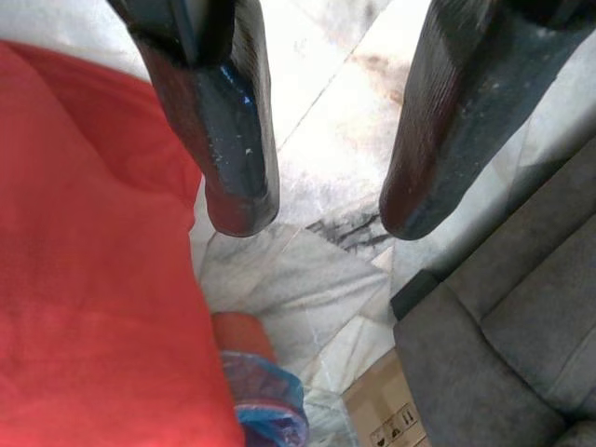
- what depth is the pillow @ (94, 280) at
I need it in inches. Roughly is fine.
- About 12 in from the camera.
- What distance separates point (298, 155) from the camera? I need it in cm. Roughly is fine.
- Around 68 cm.
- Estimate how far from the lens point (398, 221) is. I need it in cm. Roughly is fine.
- I'd say 9 cm.
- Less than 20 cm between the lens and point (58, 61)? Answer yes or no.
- No.
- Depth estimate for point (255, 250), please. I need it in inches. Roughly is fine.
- Maybe 31 in.
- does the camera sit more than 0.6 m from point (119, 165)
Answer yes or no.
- No.
